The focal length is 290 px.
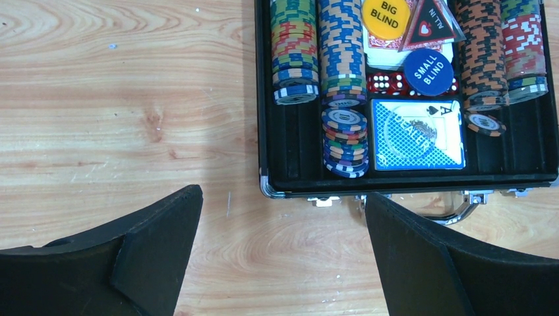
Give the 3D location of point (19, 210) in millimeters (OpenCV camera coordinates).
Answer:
(-217, 40, 230)

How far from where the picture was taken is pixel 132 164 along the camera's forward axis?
0.247m

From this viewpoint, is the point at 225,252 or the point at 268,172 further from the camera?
the point at 225,252

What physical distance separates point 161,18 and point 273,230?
223mm

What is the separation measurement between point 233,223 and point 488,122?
0.866ft

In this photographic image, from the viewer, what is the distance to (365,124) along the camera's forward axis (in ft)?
0.802

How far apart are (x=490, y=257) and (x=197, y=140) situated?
0.768ft

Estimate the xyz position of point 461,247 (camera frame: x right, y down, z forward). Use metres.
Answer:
(0.048, 0.023, 0.076)

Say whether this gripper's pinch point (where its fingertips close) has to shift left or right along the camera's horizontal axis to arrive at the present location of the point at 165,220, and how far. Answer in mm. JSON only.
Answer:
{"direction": "left", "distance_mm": 44}

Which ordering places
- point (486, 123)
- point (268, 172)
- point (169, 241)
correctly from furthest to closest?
point (486, 123) → point (268, 172) → point (169, 241)

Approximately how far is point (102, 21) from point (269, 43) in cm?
15.3

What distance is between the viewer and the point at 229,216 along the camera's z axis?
0.842ft

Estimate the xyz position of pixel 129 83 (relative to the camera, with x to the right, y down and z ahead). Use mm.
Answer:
(-139, -70, 253)

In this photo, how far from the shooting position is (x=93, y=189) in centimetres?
24.0

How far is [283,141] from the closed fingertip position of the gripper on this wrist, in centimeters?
11.7

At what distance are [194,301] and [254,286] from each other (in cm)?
5.3

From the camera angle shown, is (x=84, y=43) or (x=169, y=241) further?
(x=84, y=43)

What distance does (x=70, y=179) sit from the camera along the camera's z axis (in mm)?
238

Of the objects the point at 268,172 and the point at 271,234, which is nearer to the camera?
the point at 268,172

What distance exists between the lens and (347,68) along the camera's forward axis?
23.6 centimetres

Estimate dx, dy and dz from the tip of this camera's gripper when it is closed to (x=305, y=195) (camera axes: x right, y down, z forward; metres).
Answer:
(0.018, 0.010, 0.082)

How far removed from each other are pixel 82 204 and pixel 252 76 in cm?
18.7

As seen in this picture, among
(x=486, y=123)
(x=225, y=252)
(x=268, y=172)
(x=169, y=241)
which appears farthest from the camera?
(x=486, y=123)

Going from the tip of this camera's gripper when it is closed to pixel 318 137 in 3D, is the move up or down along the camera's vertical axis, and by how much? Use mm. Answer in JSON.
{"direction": "up", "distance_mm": 40}

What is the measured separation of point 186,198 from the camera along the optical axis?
0.416 ft

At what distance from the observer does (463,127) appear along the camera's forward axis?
272 millimetres

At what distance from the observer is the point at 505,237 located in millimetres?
300
